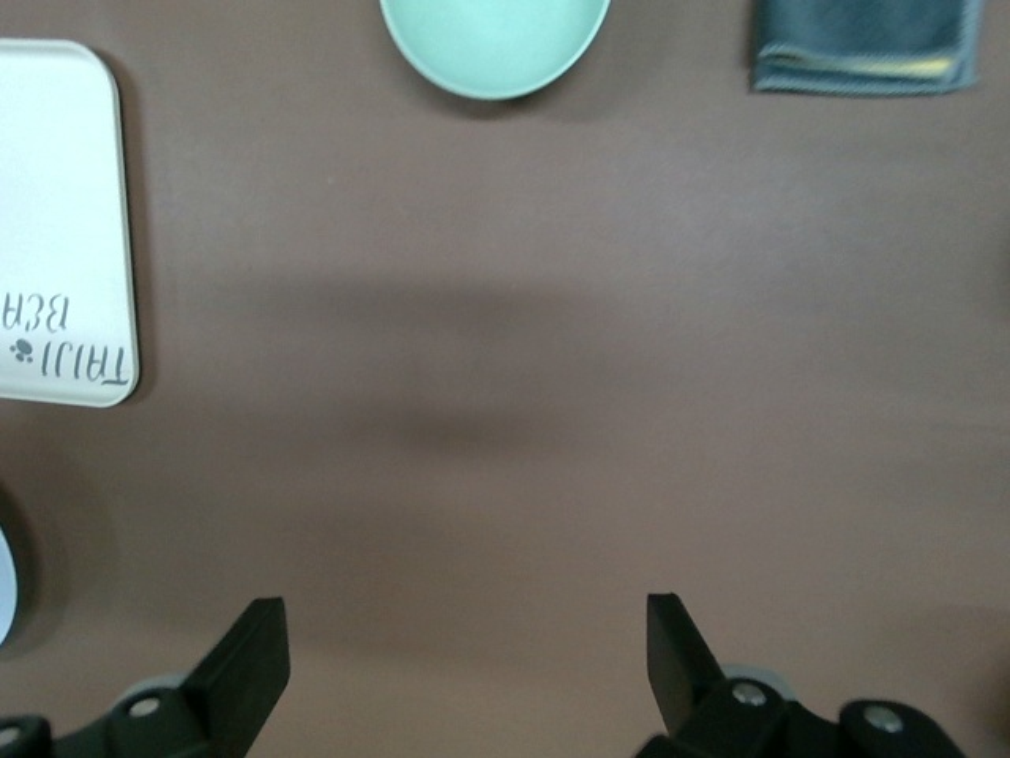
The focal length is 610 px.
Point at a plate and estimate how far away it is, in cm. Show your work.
Pixel: (482, 48)
Edges: (400, 49), (584, 49)
Apparent span = 584 − 400 = 184 px
Physical span ≈ 10.7 cm
Distance = focal length × physical span / apparent span = 610 × 10.7 / 184 = 35.5 cm
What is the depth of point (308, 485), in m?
0.482
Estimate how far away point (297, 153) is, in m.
0.428
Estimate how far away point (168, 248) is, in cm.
45.8
